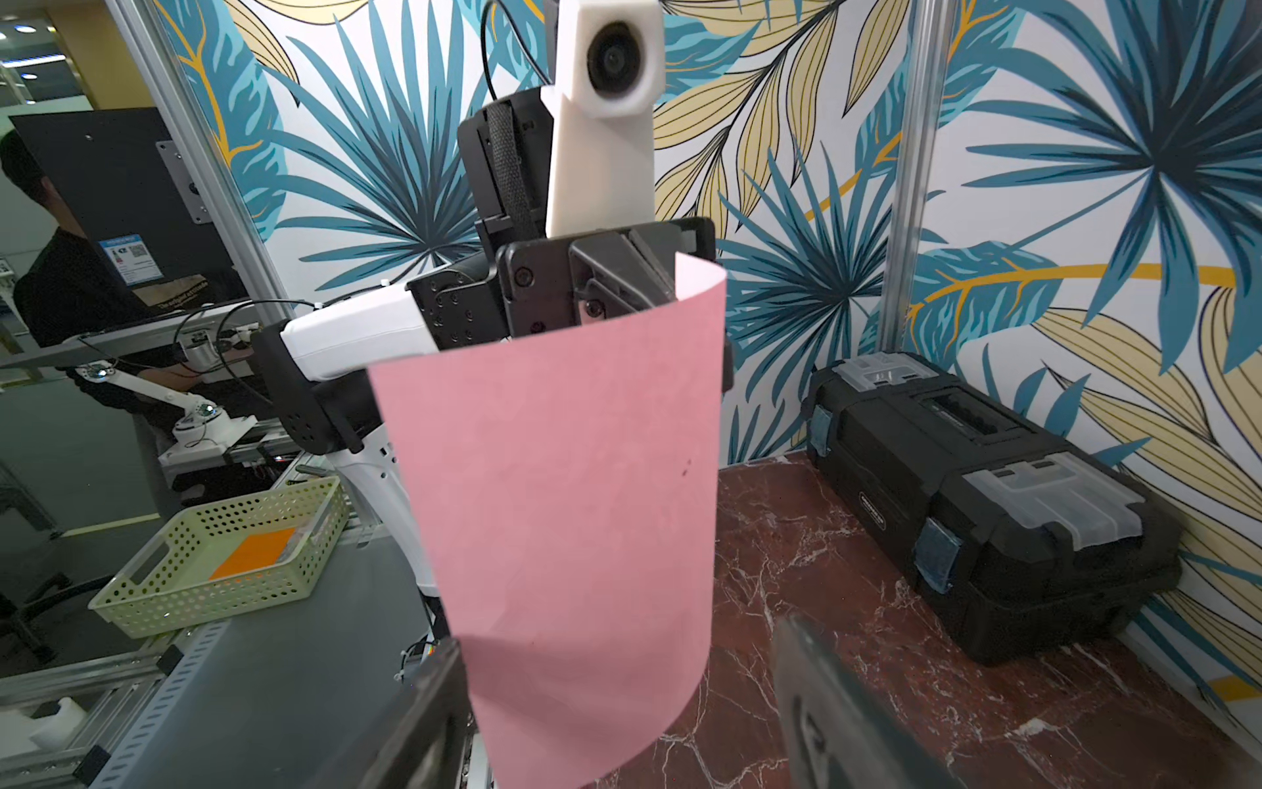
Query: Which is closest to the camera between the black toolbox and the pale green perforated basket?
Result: The black toolbox
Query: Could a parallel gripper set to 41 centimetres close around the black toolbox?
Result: Yep
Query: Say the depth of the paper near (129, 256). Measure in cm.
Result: About 68.9 centimetres
